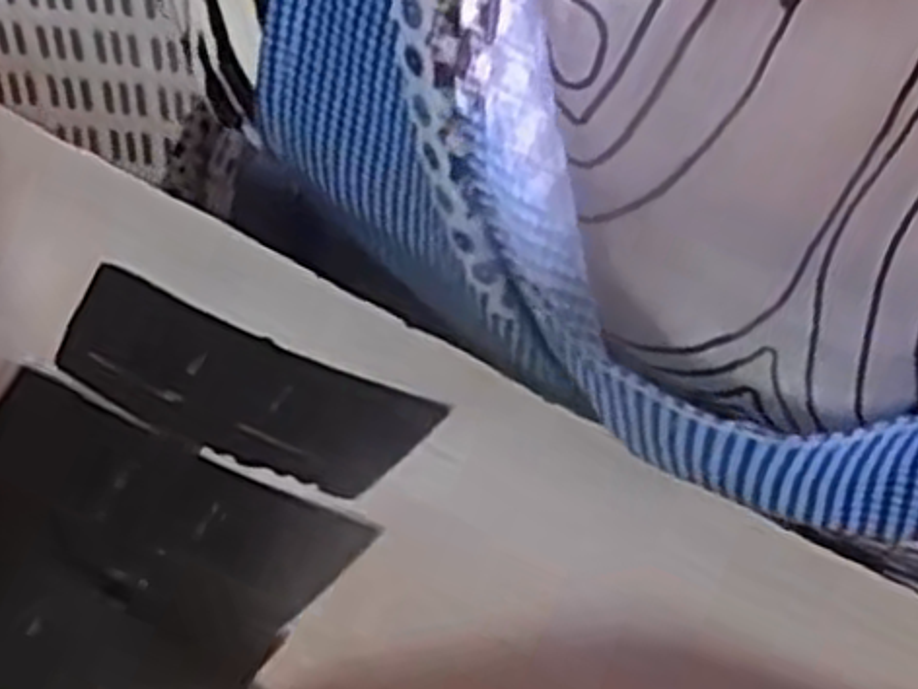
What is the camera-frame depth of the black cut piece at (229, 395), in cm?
25.2
